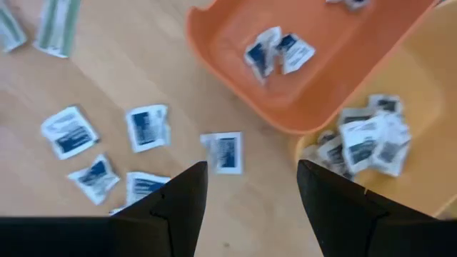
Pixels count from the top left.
Operator: If the gripper wants to steer clear of the orange bin at [300, 99], which way should it move laterally?
Robot: left
Operator: Which side is the orange bin at [300, 99] on compared to the small white packet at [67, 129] in the image, right or left?
Robot: right
Operator: Quick check: if the gripper pushes 10 cm straight ahead, do the fingertips go beyond the orange bin at [300, 99]?
Robot: no
Operator: So if the arm pushes the gripper 5.9 cm forward, do the fingertips end up past the small white packet or not?
Robot: no
